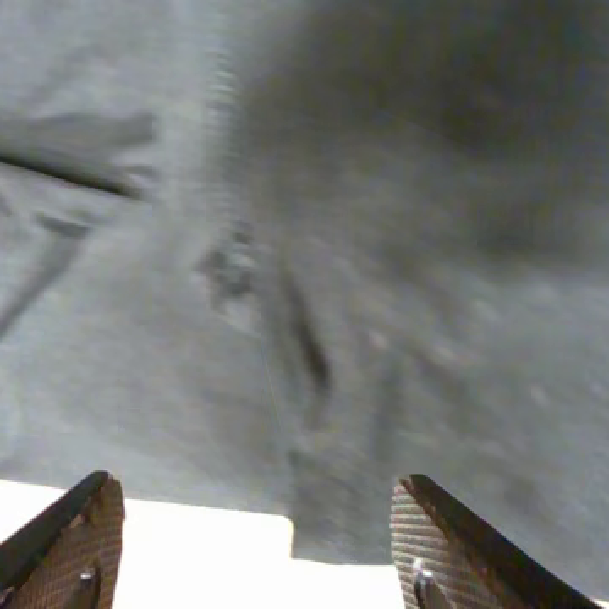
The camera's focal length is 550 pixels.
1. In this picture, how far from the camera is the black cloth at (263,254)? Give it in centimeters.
17
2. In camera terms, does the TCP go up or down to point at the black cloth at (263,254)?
up
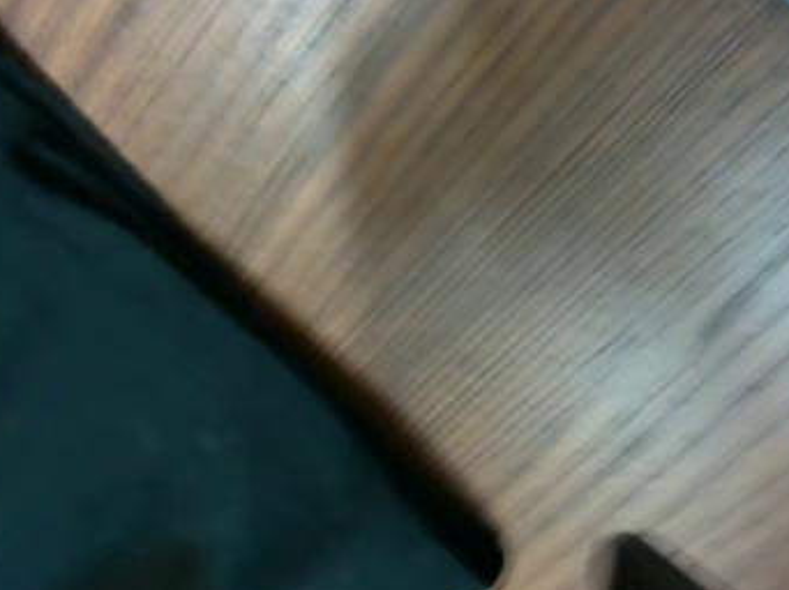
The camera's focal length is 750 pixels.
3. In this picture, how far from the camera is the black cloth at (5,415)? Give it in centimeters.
20
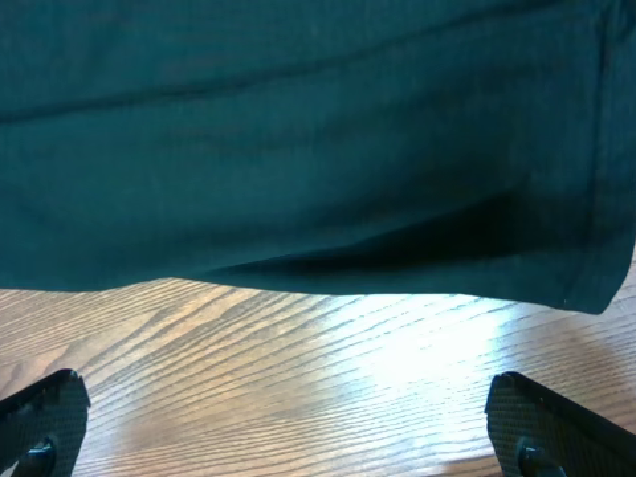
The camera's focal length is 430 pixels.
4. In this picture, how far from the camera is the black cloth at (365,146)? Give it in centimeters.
23
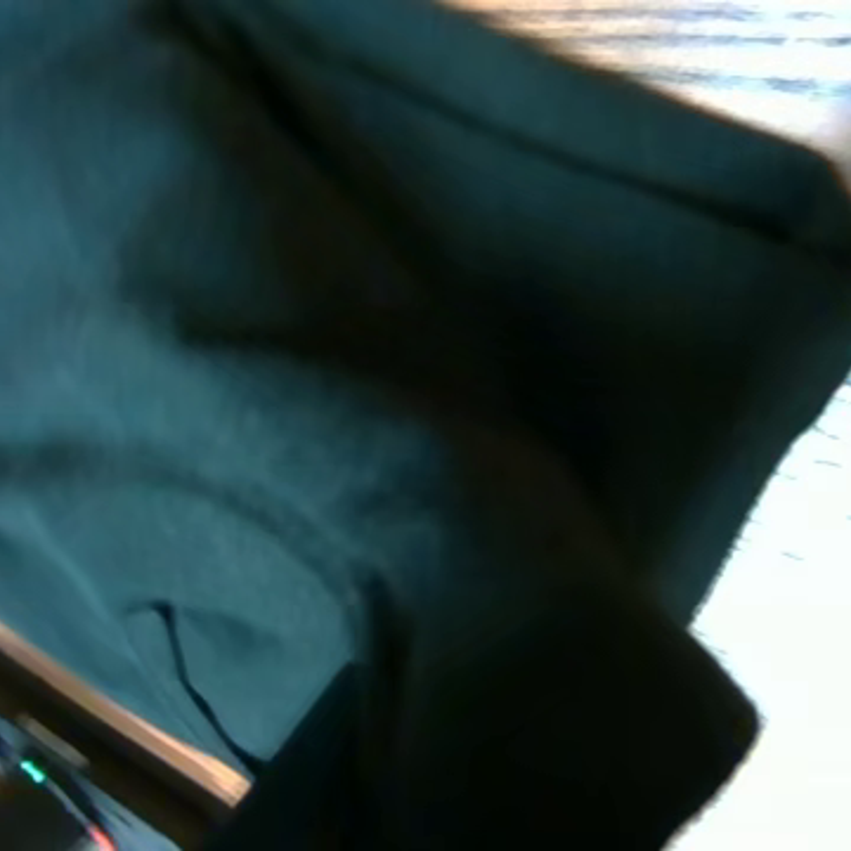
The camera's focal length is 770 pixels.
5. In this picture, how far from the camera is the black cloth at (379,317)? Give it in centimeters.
13
